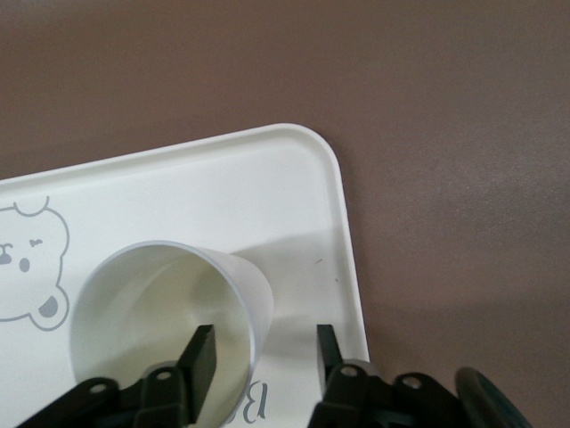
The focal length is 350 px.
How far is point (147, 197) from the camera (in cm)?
22.4
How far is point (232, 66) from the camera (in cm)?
22.2
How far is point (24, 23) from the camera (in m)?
0.250
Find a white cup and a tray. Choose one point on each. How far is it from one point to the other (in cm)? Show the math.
White cup: pixel (143, 303), depth ≈ 16.8 cm
Tray: pixel (256, 195), depth ≈ 21.1 cm
Difference in the image plane ≈ 7.5 cm
Depth difference = 21.1 - 16.8 = 4.3 cm
Straight-line distance = √(difference in the image plane² + depth difference²) = √(7.5² + 4.3²) = 8.6 cm
